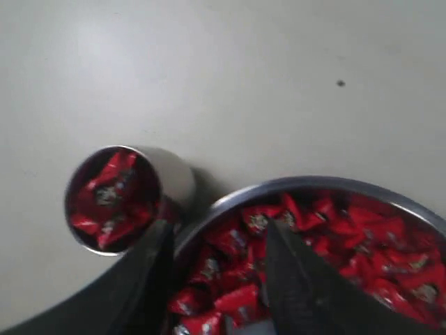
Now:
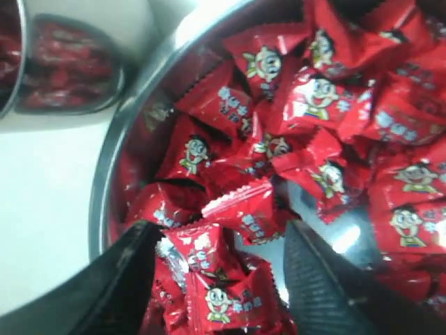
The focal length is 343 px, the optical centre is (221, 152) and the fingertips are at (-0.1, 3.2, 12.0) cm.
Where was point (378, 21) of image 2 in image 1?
[314, 208]
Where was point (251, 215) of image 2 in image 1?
[243, 306]
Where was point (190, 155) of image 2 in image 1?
[208, 268]
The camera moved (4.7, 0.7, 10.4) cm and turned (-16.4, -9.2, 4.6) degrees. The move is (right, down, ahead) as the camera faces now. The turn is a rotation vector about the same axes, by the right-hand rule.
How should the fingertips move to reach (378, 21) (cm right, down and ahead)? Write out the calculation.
Match in image 1: (314, 208)
Lens distortion: small
Without the rotation = (314, 208) rotated by (16.4, 9.2, -4.6) degrees = (377, 99)
Disparity in y = 99 - 21 = 78 px
Pixels from centre = 99 - 152 = -53 px
Depth = (focal length * move down - pixels from centre * move ahead) / disparity = (343 * 0.7 - (-53) * 10.4) / 78 = (240.1 - (-551.2)) / 78 = 791.3 / 78 = 10.1 cm
Right of the camera = (x - centre x) * depth / focal length = (378 - 221) * 10.1 / 343 = 4.6 cm
Down from the camera = (y - centre y) * depth / focal length = (21 - 152) * 10.1 / 343 = -3.9 cm
From the fingertips = (right, down, depth) - fingertips = (4.6, -3.9, 10.1) - (-0.1, 3.2, 12.0) = (4.7, -7.1, -1.9) cm
Between the fingers? no
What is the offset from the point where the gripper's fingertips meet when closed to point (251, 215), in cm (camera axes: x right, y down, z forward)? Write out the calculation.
Match in image 1: (243, 306)
Lens distortion: small
Without the rotation = (243, 306) rotated by (16.4, 9.2, -4.6) degrees = (304, 197)
Disparity in x = 304 - 251 = 53 px
Pixels from centre = 304 - 221 = 83 px
Depth = (focal length * move right - pixels from centre * move ahead) / disparity = (343 * 4.7 - 83 * 10.4) / 53 = (1612.1 - 863.2) / 53 = 748.9 / 53 = 14.1 cm
Right of the camera = (x - centre x) * depth / focal length = (251 - 221) * 14.1 / 343 = 1.2 cm
Down from the camera = (y - centre y) * depth / focal length = (215 - 152) * 14.1 / 343 = 2.6 cm
From the fingertips = (right, down, depth) - fingertips = (1.2, 2.6, 14.1) - (-0.1, 3.2, 12.0) = (1.3, -0.6, 2.1) cm
Between the fingers? no
